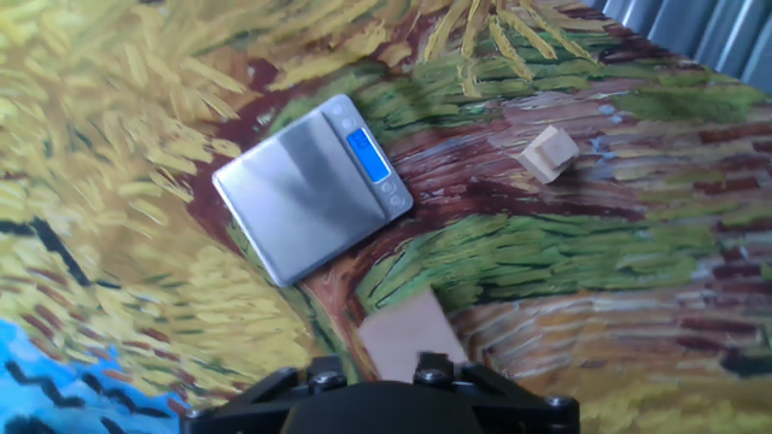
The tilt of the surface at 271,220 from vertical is 90 degrees.
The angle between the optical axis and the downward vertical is 4 degrees.
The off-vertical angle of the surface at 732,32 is 88 degrees.
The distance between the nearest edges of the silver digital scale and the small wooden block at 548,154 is 3.4 inches.
